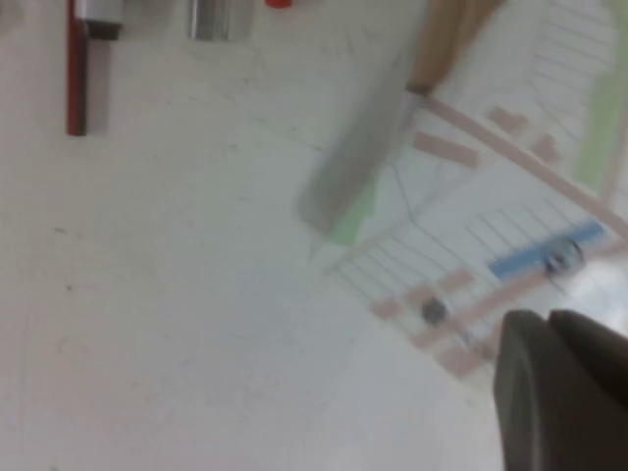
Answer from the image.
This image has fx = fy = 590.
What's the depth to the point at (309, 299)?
22.7 centimetres.
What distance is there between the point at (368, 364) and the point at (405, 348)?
1.8 centimetres.
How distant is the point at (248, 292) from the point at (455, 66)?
11.1 centimetres.
